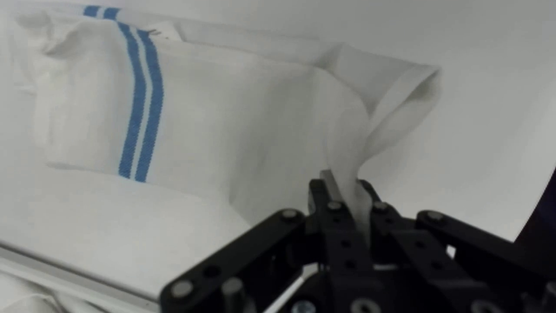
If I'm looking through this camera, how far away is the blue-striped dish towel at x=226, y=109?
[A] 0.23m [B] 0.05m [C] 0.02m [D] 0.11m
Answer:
A
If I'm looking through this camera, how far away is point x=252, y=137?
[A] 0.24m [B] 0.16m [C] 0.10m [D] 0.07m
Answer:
A
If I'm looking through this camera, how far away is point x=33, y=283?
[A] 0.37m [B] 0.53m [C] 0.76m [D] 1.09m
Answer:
A
